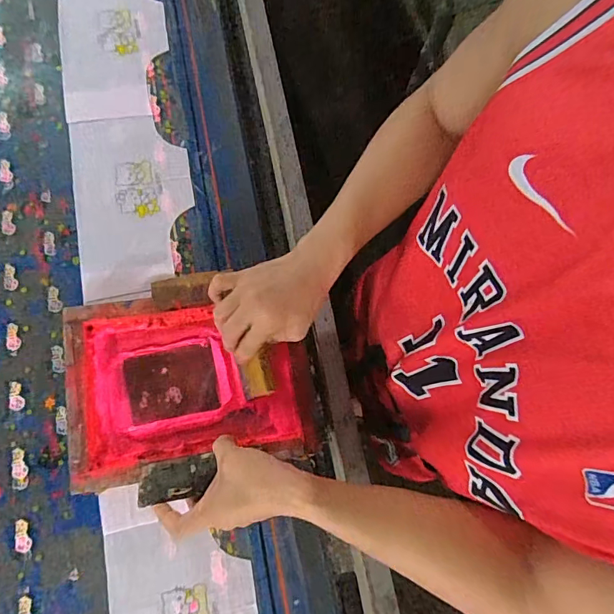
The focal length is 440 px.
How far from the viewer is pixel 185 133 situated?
2.040 ft

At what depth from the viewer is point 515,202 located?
10.77 inches

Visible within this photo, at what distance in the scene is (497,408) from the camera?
0.306 metres

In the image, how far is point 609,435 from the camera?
8.66 inches

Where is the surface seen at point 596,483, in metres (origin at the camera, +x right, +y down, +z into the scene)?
(0.151, 0.092, 0.230)

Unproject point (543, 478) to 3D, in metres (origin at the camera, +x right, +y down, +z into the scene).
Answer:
(0.142, 0.103, 0.265)

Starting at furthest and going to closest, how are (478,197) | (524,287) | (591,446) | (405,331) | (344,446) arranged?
(344,446) → (405,331) → (478,197) → (524,287) → (591,446)

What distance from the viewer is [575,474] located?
242mm

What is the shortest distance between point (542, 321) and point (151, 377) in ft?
1.417

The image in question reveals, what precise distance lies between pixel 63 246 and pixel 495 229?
0.517 m

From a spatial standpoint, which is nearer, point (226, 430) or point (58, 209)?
point (226, 430)

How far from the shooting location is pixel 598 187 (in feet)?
0.728

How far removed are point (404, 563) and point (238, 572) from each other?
0.205 meters

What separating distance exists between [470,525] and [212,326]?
0.354 m

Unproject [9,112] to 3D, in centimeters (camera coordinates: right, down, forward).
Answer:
(-41.0, -26.8, 60.7)

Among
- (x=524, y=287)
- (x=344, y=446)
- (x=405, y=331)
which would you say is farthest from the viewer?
(x=344, y=446)

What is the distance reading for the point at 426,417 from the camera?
46.8cm

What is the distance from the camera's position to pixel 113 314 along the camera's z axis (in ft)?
1.686

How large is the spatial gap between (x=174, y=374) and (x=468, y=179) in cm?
39.6

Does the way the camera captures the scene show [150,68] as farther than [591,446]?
Yes

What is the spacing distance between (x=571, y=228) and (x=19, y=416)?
57.6 centimetres

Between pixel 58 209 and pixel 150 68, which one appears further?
pixel 150 68

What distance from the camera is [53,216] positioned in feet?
1.883
